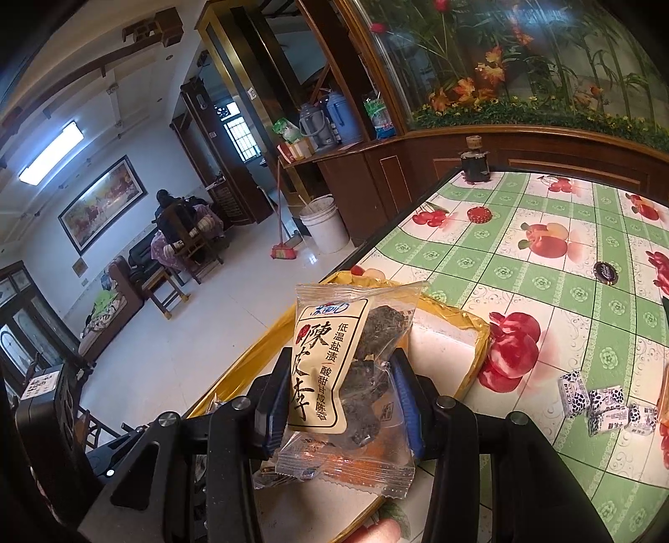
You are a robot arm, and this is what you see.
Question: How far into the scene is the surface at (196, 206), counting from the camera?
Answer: About 2.89 meters.

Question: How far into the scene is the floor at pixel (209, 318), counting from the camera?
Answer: About 2.04 meters.

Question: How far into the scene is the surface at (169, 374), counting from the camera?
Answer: About 1.66 meters.

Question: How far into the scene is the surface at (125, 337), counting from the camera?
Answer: About 2.72 meters.

